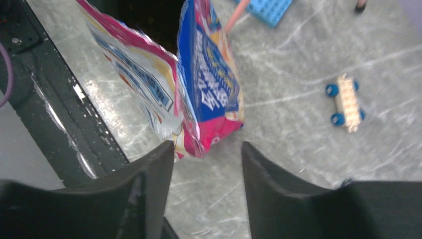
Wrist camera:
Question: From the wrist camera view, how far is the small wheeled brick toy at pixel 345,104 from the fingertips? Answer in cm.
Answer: approx 40.7cm

